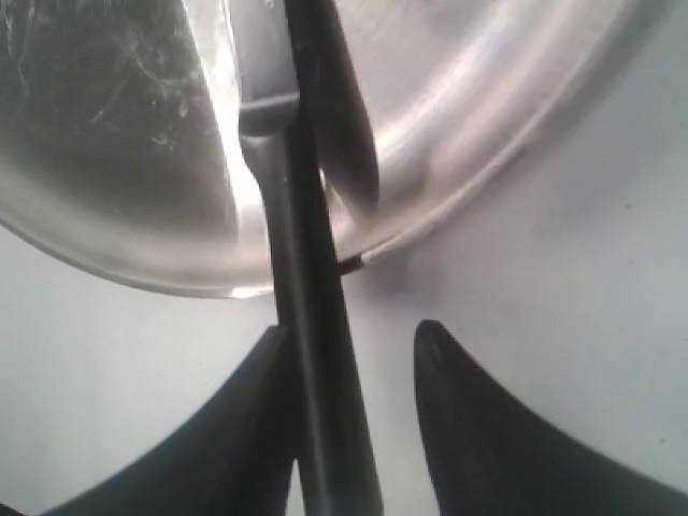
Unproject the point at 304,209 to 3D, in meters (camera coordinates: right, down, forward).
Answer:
(-0.008, -0.006, 0.117)

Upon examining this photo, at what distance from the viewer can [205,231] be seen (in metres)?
0.170

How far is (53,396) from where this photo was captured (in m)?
0.238

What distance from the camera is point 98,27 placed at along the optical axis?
0.163 m

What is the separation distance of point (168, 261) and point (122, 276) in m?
0.017

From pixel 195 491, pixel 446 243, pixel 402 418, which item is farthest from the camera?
pixel 402 418

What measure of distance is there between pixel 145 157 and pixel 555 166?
4.88 inches

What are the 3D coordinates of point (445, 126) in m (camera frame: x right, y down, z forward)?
(0.026, -0.028, 0.137)

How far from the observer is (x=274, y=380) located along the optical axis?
9.6 centimetres

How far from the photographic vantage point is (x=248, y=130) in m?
0.113

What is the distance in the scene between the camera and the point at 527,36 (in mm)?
123

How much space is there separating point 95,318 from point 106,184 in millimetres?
63

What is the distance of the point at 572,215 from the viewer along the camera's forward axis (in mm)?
137

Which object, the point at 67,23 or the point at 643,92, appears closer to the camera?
the point at 643,92

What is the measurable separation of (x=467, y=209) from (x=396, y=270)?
29 mm

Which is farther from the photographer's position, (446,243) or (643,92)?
(446,243)

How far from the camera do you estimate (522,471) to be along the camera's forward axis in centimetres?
6.5
